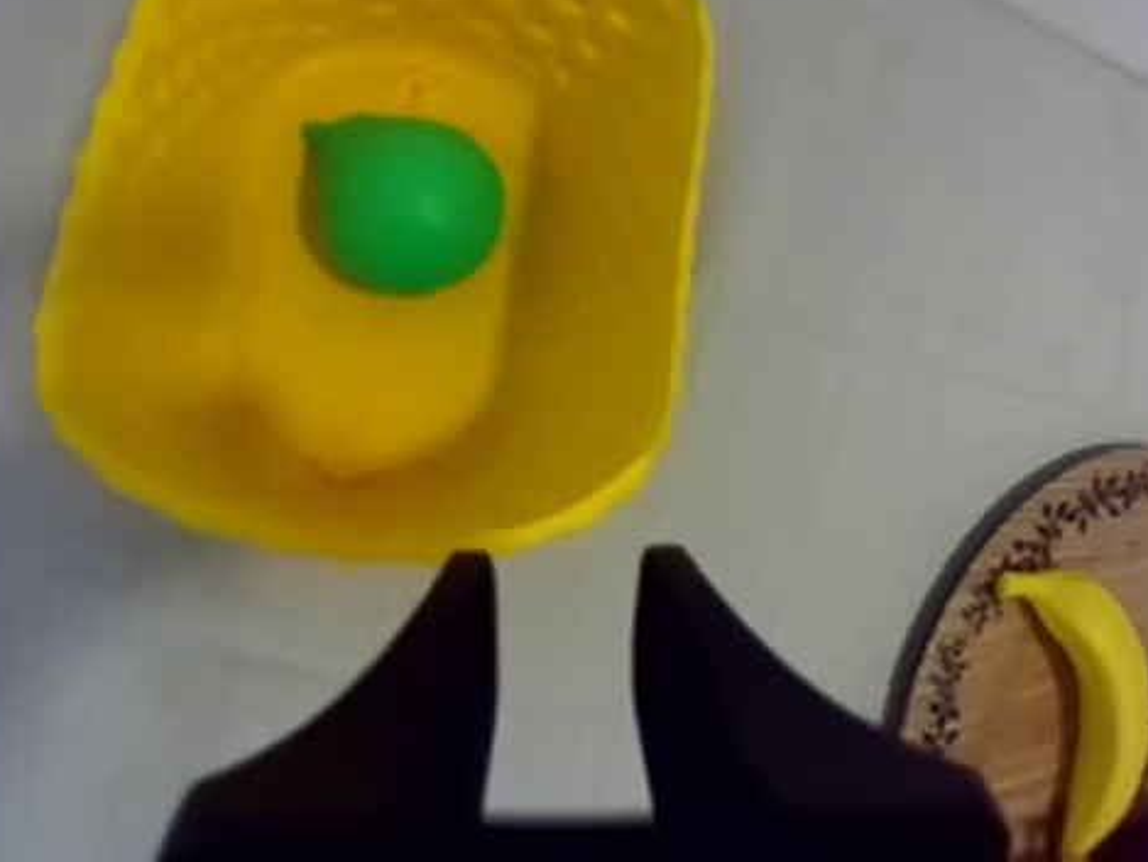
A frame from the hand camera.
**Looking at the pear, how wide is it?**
Maybe 73 millimeters.

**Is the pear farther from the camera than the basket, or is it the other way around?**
The pear is the farther one.

